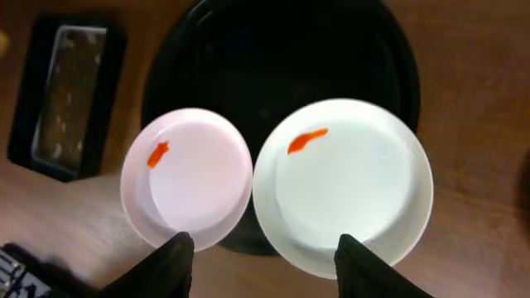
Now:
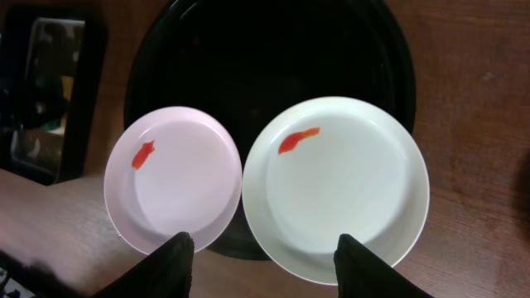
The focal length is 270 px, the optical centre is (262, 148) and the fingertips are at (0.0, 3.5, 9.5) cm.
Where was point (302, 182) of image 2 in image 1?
[310, 181]
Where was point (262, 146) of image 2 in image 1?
[271, 147]
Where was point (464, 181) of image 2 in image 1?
[469, 181]
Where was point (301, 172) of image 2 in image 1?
[310, 172]
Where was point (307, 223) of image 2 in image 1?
[315, 220]
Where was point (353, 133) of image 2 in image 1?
[359, 135]
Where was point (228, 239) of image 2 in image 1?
[237, 236]
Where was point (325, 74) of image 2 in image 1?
[332, 77]
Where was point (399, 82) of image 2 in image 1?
[404, 84]
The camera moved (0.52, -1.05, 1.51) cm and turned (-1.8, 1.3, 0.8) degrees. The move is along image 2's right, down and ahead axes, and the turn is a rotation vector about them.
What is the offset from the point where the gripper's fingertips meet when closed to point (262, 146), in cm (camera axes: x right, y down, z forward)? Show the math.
Match in image 1: (271, 147)
Lens distortion: small
Without the rotation = (271, 147) rotated by (1.8, -1.3, -0.8) degrees = (265, 138)
Disparity in y = 138 - 146 = -8 px, too small to triangulate
Depth by eye ≈ 31.4 cm
Right of the camera ≈ -0.1 cm
Down from the camera ≈ -0.1 cm
Offset = (right, down, depth) - fingertips = (-0.1, -0.1, 31.4) - (0.0, 3.5, 9.5) = (-0.1, -3.6, 21.9) cm
Between the fingers? no
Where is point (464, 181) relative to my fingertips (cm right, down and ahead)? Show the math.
Match in image 1: (469, 181)
Lens distortion: small
Without the rotation = (469, 181) rotated by (1.8, -1.3, -0.8) degrees = (459, 169)
Disparity in y = 169 - 181 = -12 px
Pixels from centre = 169 - 148 = 21 px
Depth = (focal length * move down - pixels from centre * move ahead) / disparity = (270 * (-1.05) - 21 * 1.51) / (-12) = (-283.5 - 31.71) / (-12) = -315.21 / (-12) = 26.3 cm
Right of the camera ≈ 20.0 cm
Down from the camera ≈ 3.3 cm
Offset = (right, down, depth) - fingertips = (20.0, 3.3, 26.3) - (0.0, 3.5, 9.5) = (20.0, -0.2, 16.8) cm
Between the fingers? no
